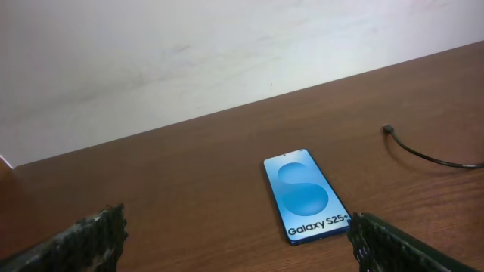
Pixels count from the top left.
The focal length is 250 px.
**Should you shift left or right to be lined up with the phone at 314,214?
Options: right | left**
right

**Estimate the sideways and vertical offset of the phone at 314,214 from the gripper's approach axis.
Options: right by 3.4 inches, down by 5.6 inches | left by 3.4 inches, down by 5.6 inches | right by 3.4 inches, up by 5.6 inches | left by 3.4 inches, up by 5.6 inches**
right by 3.4 inches, down by 5.6 inches

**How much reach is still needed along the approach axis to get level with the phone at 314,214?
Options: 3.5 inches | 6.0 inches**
6.0 inches

